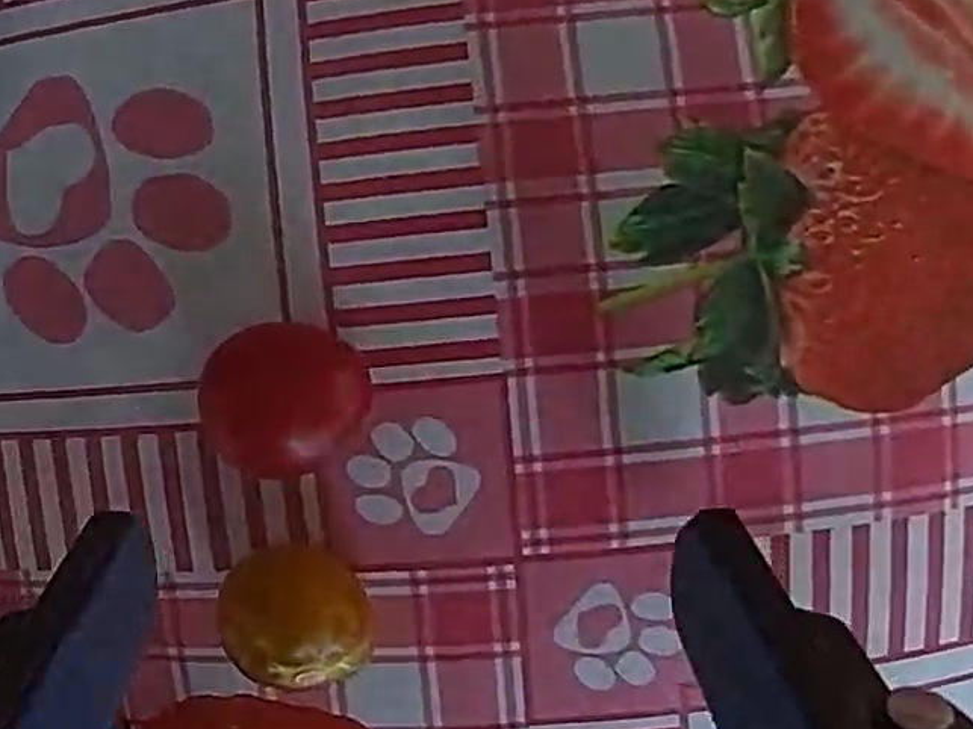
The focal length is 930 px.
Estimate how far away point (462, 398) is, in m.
0.138
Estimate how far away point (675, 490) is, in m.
0.134
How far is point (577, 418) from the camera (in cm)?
13.6
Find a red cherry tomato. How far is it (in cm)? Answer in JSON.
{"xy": [285, 393], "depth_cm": 12.6}
